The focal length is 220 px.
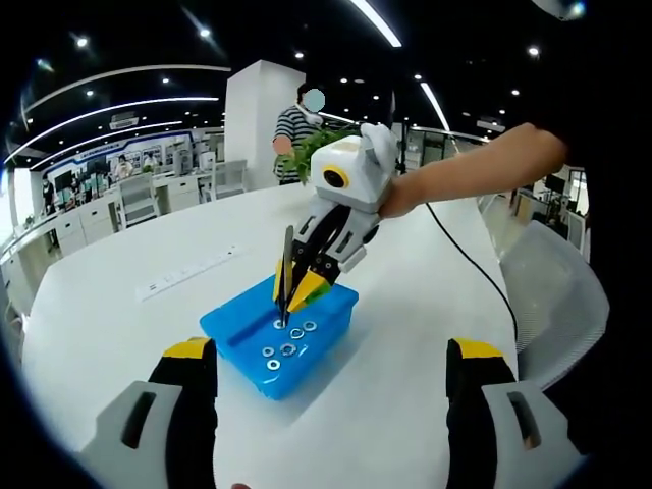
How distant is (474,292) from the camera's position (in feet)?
1.15

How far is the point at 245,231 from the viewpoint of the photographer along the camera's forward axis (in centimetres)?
59.1

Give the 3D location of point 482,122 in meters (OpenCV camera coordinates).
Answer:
(3.777, -3.035, 3.687)

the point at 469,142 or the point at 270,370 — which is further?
the point at 469,142

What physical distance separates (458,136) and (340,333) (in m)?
6.25

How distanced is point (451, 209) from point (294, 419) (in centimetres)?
114.5

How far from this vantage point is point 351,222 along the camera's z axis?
0.728ft

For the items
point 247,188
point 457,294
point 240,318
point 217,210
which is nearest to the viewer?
point 240,318

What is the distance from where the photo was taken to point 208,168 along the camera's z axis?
104.83 inches

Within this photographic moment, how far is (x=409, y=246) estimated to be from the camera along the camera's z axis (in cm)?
54.1

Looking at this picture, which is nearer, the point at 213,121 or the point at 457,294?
the point at 457,294

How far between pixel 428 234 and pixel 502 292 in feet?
1.05

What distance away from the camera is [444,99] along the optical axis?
3.44m

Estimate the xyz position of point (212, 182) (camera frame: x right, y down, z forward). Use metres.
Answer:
(-1.345, -0.710, 2.125)

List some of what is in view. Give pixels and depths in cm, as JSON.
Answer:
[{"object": "container", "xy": [235, 328], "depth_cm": 24.6}]

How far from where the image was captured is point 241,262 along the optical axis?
1.411 ft

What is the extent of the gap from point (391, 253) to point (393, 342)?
0.903 feet

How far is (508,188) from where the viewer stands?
19.4 centimetres
